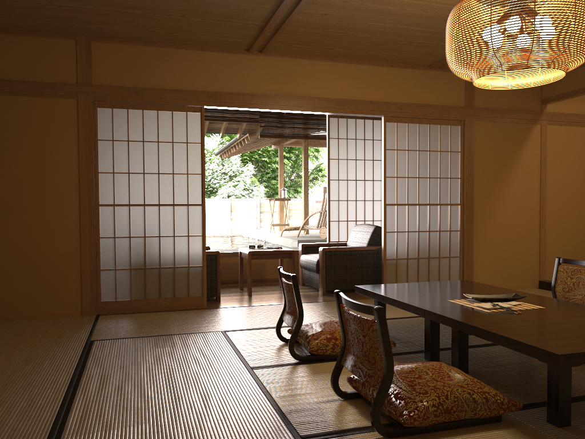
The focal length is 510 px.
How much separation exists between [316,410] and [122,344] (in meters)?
1.77

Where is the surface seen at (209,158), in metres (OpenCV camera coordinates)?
(-2.83, -2.42, 17.24)

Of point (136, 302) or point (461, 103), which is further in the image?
point (461, 103)

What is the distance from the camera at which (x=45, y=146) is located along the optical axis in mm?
4435

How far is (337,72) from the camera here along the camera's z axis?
5204 mm

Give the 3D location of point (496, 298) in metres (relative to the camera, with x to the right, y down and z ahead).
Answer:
(1.27, 0.43, 3.16)

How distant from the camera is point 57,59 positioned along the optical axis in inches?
175

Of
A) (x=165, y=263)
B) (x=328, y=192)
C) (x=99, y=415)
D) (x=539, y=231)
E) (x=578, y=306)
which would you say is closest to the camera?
(x=99, y=415)

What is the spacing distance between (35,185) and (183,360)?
2.33 meters

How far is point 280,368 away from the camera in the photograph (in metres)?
3.01

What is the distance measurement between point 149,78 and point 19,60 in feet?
3.52

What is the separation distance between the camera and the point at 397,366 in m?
2.53

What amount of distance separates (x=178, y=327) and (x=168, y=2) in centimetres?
251

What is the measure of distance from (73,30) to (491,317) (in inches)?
158

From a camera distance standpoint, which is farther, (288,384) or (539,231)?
(539,231)

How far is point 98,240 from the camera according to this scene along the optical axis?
4.60m

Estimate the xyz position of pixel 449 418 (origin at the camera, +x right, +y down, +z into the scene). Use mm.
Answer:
(661, 792, 2128)

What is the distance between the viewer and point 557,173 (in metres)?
6.06

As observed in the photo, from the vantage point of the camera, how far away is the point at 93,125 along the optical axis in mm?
4558

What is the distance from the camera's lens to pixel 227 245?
28.9ft

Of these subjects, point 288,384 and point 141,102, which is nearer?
point 288,384

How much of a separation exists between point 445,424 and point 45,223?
12.3 feet

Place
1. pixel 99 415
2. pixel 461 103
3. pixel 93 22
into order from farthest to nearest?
pixel 461 103 > pixel 93 22 > pixel 99 415
